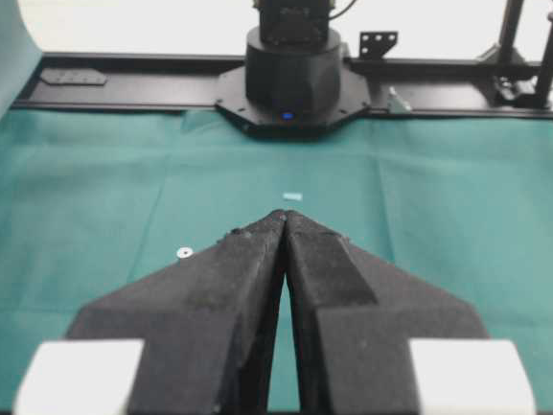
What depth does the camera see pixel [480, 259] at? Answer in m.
0.555m

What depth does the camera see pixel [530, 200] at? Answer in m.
0.630m

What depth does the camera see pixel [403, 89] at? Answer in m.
0.825m

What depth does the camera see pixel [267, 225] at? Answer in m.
0.111m

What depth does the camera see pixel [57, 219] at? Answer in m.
0.574m

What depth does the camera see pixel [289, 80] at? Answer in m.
0.711m

